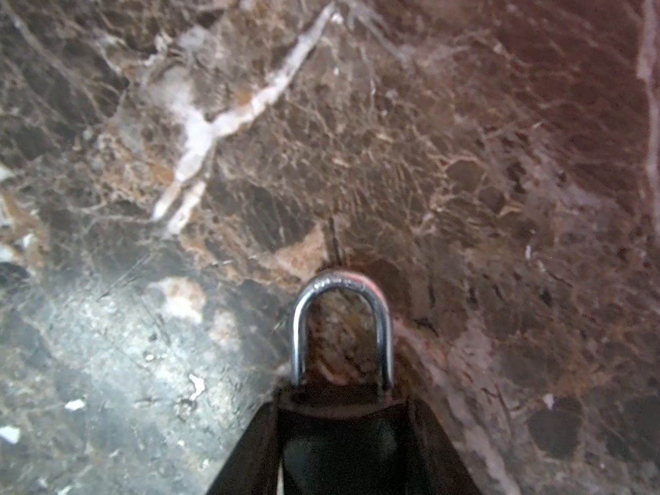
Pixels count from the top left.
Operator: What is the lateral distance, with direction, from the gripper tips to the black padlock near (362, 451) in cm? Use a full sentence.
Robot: The lateral move that lines the hand up with the black padlock near (362, 451) is 0.6 centimetres to the right.
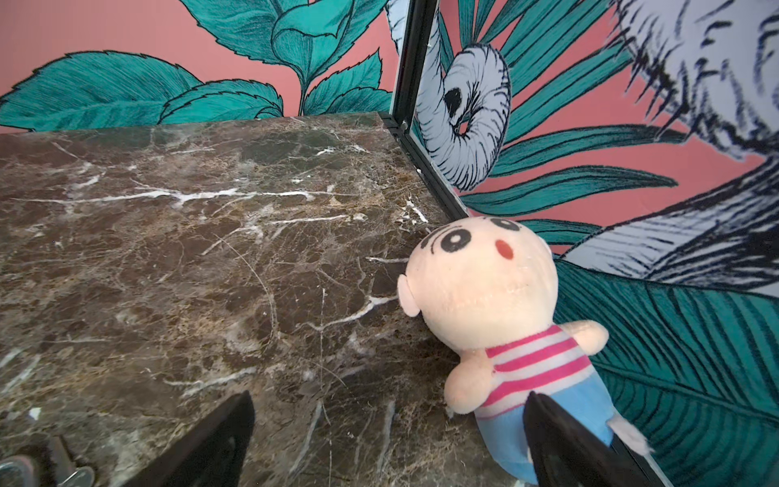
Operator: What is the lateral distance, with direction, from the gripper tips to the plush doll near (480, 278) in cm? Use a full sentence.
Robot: The lateral move that lines the hand up with the plush doll near (480, 278) is 6.2 centimetres to the right.
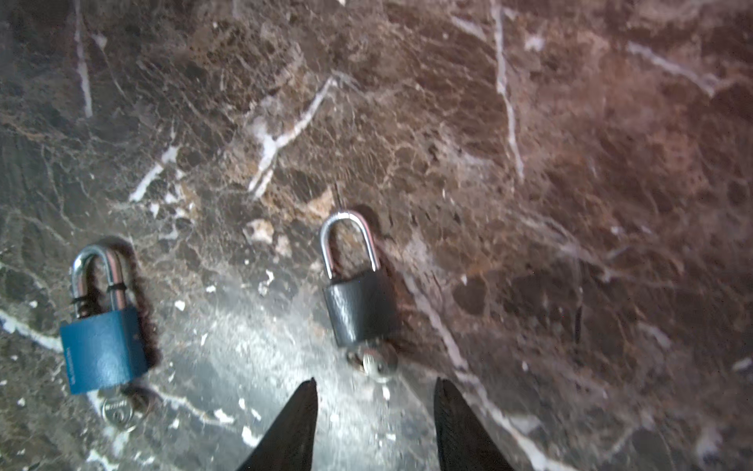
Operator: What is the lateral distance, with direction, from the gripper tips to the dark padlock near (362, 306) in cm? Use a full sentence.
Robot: The lateral move that lines the hand up with the dark padlock near (362, 306) is 0.4 centimetres to the left.
